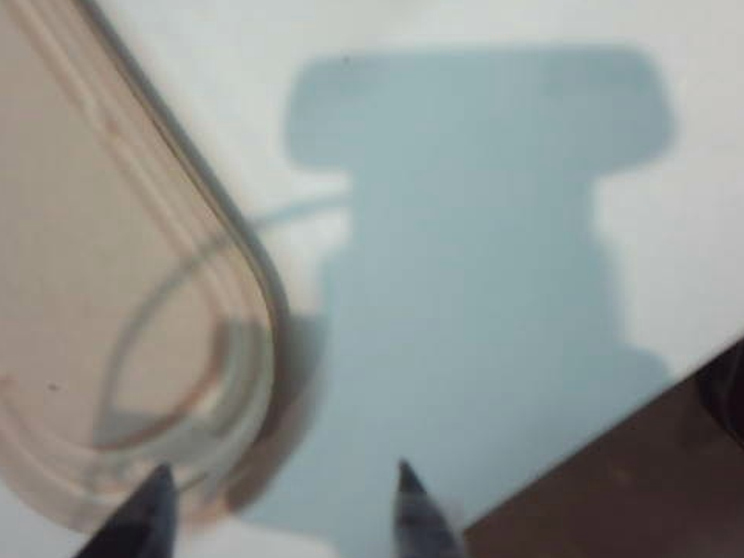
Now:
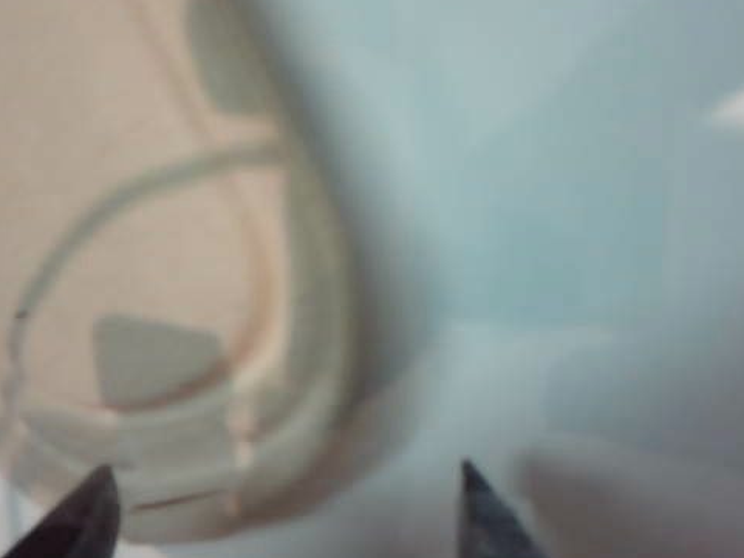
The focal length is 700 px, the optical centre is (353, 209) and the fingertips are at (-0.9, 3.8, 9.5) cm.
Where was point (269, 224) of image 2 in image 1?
[223, 297]
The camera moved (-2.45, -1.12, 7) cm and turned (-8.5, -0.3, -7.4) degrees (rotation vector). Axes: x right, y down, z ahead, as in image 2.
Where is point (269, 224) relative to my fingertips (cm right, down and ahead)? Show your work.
Match in image 1: (223, 297)
Lens distortion: small
With the camera's turn undone = (223, 297) rotated by (8.5, 0.3, 7.4) degrees = (224, 176)
Parallax in y = 176 − 224 = -48 px
Pixels from centre = 176 − 209 = -33 px
Depth = (focal length × move down − pixels from centre × move ahead) / parallax = (700 × (-1.12) − (-33) × 7) / (-48) = (-784 − (-231)) / (-48) = -553 / (-48) = 11.5 cm
Right of the camera = (x − centre x) × depth / focal length = (269 − 353) × 11.5 / 700 = -1.4 cm
Down from the camera = (y − centre y) × depth / focal length = (224 − 209) × 11.5 / 700 = 0.2 cm
Offset = (right, down, depth) − fingertips = (-1.4, 0.2, 11.5) − (-0.9, 3.8, 9.5) = (-0.5, -3.6, 2.0) cm
Between the fingers? no
